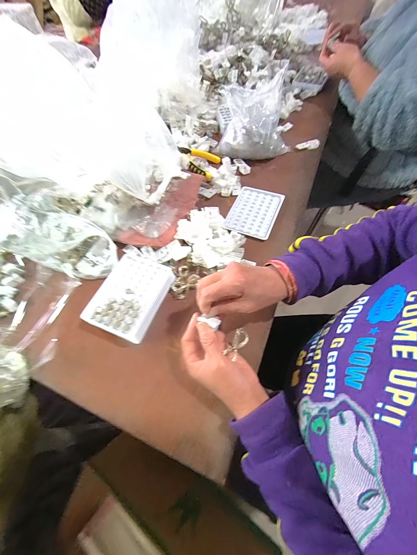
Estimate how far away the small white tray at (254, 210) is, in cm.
48.4
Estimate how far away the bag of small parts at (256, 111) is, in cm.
53.5
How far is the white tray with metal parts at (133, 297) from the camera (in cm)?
38.7
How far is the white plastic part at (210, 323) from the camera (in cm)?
30.1
